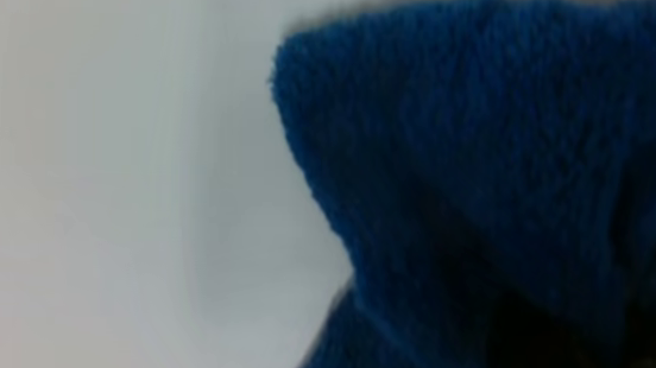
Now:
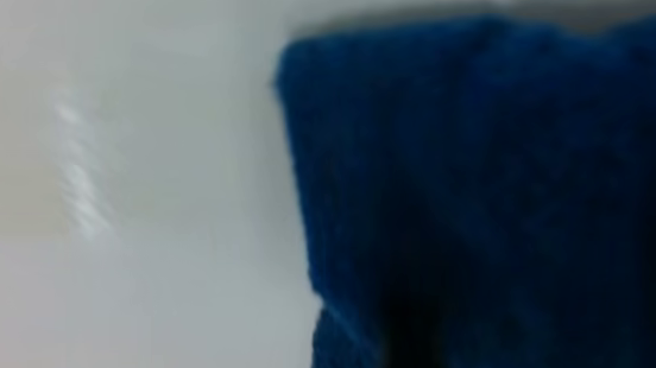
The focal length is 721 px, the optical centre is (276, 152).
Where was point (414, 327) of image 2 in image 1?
on the gripper
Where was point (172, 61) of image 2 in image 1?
out of view
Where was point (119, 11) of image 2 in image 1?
out of view
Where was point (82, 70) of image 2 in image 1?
out of view
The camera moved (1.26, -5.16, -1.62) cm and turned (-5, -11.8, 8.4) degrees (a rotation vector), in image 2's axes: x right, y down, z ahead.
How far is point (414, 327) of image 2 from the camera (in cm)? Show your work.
Match in image 1: it moves with the camera, so can't triangulate
Depth ≈ 11.2 cm
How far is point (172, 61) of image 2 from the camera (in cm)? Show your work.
Match in image 1: out of view, so can't triangulate
Depth ≈ 12.2 cm
